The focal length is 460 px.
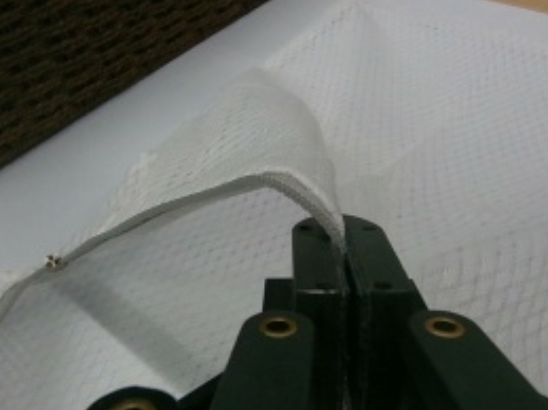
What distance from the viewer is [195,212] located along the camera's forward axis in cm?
23.3

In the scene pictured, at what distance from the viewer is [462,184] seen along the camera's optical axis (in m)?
0.227

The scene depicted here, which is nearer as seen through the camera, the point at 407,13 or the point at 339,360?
the point at 339,360

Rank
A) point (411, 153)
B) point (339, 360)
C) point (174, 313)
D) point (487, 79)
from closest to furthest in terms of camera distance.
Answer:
1. point (339, 360)
2. point (174, 313)
3. point (411, 153)
4. point (487, 79)

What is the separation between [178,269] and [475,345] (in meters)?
0.166

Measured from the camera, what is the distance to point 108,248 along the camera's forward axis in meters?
0.224

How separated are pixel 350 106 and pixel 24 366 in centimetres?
21.5

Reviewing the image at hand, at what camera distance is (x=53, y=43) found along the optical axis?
269 millimetres

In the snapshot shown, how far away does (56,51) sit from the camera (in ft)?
0.890

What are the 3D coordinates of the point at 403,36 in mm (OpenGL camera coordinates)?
(93, 120, -330)

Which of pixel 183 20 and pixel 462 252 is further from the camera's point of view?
pixel 183 20

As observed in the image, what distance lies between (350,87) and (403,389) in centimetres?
24.6

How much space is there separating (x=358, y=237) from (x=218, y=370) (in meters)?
0.104

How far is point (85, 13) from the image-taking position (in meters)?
0.276

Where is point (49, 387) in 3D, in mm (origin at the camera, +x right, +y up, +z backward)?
(-88, -72, -181)

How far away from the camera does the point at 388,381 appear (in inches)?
3.03

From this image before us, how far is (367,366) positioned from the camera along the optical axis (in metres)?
0.077

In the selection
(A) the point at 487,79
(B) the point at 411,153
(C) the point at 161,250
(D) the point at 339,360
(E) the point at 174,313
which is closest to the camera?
(D) the point at 339,360

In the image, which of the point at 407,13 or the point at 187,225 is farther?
the point at 407,13

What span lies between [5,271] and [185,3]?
0.211 metres

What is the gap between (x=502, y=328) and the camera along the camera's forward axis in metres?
0.173

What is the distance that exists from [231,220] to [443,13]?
0.246m

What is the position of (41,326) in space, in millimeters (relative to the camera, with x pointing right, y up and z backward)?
(-100, -53, -200)
